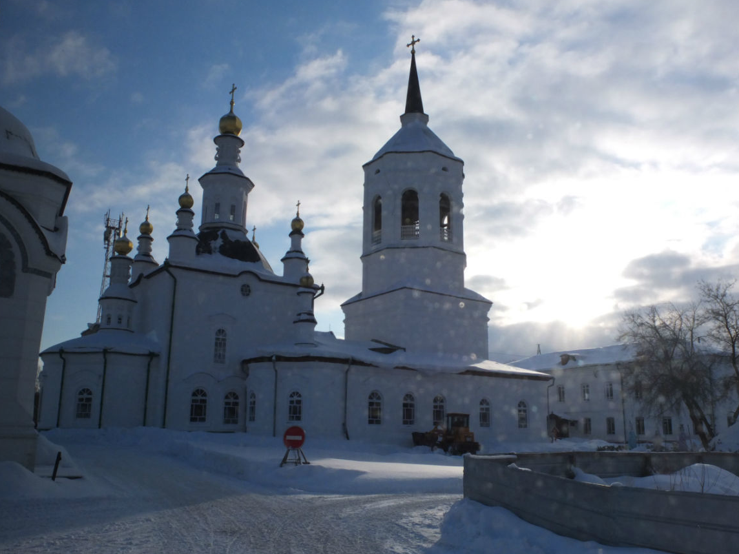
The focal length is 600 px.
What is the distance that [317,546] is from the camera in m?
7.19

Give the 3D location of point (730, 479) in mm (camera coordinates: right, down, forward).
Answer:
(6137, 3438, 9957)

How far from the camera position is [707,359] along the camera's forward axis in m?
24.8

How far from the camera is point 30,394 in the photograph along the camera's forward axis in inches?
491

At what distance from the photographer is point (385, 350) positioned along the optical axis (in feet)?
90.4

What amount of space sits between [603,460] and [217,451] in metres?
10.7

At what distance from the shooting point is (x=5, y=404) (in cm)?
1195

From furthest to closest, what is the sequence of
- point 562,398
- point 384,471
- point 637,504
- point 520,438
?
point 562,398
point 520,438
point 384,471
point 637,504

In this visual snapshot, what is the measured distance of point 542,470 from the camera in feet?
35.6

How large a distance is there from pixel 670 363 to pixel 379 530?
20.5 m

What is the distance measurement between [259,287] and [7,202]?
15328mm

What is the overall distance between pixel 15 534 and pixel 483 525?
19.0 ft

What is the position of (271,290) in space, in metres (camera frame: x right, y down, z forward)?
(-4.52, 0.62, 27.82)

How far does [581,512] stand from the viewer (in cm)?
658

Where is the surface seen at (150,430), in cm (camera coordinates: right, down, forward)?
(-819, 574, 2253)

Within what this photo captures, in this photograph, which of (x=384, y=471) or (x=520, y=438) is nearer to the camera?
(x=384, y=471)

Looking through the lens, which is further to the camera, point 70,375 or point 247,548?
point 70,375

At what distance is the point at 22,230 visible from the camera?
41.4 ft

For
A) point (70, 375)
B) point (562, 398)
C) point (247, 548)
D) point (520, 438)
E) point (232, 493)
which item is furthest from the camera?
point (562, 398)

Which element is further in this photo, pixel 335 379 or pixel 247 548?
pixel 335 379

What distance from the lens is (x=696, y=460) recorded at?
40.4ft

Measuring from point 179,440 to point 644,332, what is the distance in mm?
19626

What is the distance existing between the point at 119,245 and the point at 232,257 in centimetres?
689
